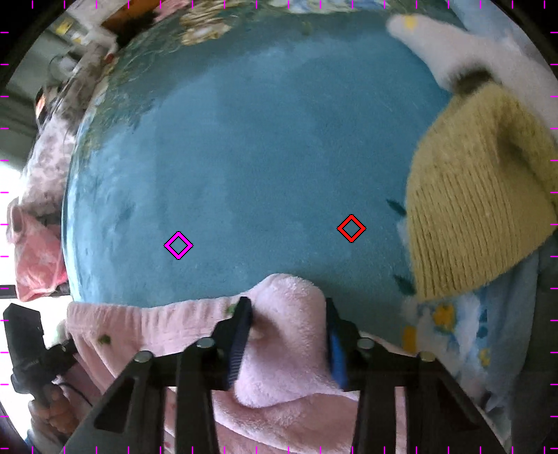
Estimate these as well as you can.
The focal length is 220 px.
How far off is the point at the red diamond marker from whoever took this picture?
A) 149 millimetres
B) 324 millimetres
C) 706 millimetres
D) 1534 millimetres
A

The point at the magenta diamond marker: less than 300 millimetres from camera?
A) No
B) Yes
B

